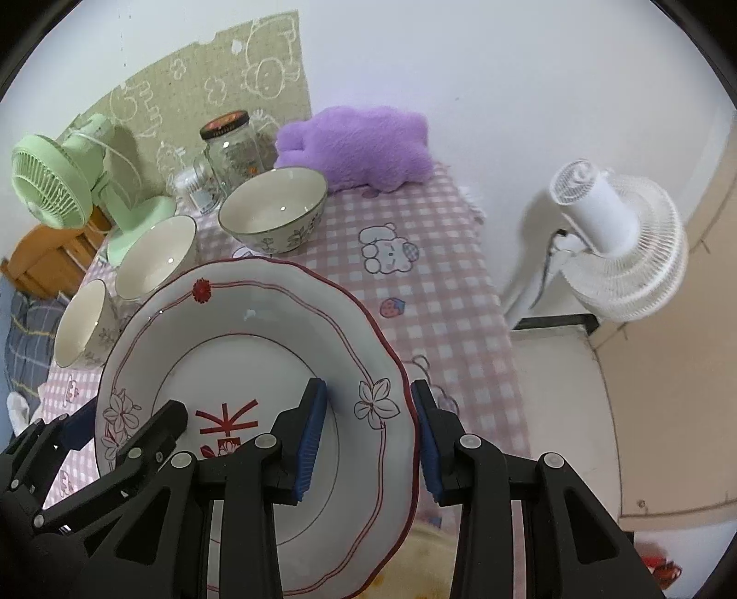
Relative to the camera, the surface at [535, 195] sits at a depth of 18.9 in.
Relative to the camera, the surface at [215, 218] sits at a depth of 14.8 in.
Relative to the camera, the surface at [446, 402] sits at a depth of 8.9 in.
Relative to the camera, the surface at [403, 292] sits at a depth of 11.2 in.
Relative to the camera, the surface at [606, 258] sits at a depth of 13.4 in.
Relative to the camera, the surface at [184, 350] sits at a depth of 5.3 in.
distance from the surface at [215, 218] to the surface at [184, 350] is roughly 12.7 in
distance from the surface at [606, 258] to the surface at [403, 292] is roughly 14.8 in
